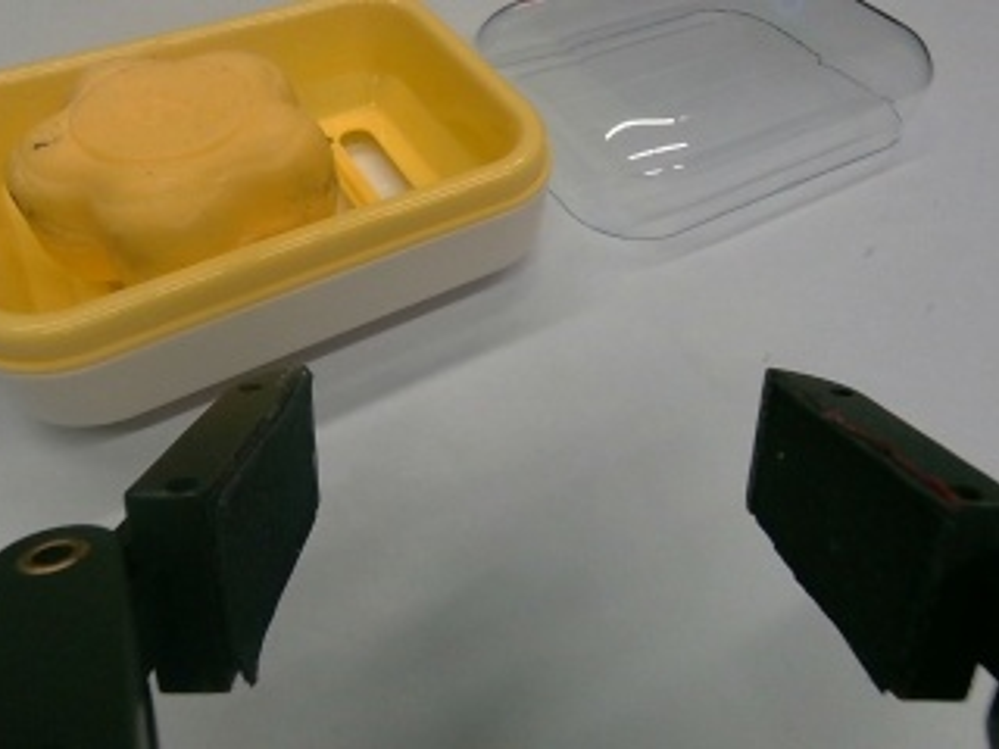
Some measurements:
Would the lid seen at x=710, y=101 take up less of the picture if it were relocated to the flower-shaped soap's position? no
Does nudging the lid toward the left edge of the picture mean closing in on the flower-shaped soap sideways? yes
If the gripper traveled in a straight line from the camera to each object, which trip would be longer, the flower-shaped soap or the lid? the lid
Which sits closer to the frame's left border: the flower-shaped soap or the lid? the flower-shaped soap
